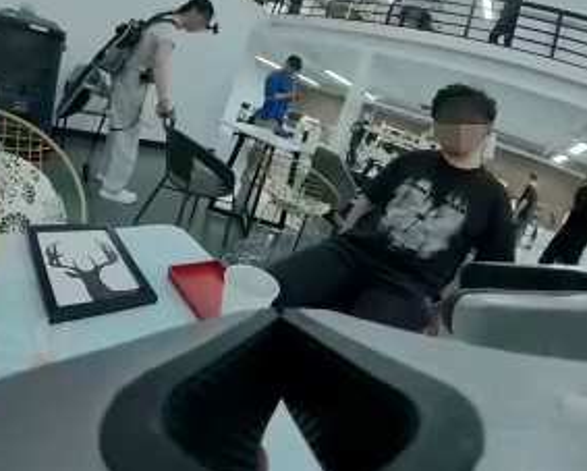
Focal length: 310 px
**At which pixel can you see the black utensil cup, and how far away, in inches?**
Not found

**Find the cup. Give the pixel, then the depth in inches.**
(247, 287), 17.3 in

